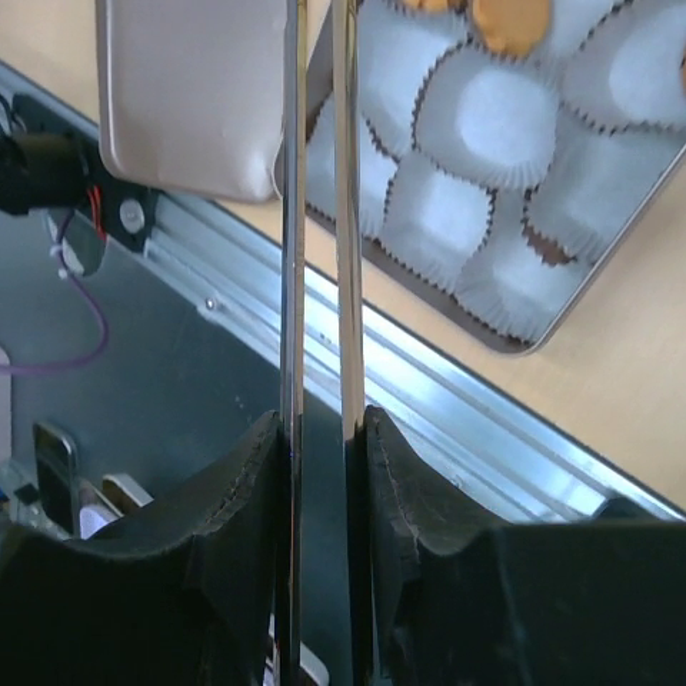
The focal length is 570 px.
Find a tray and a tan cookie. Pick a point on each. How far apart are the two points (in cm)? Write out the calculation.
Tray: pixel (408, 136), depth ~ 32.0 cm
Tan cookie: pixel (512, 27), depth ~ 26.7 cm
Difference across the image ~ 5.5 cm
Depth difference = 32.0 - 26.7 = 5.3 cm
Total distance = sqrt(difference across the image**2 + depth difference**2) = sqrt(5.5**2 + 5.3**2) = 7.6 cm
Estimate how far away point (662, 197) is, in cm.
27.5
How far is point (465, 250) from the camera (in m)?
0.326
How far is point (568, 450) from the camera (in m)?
0.341
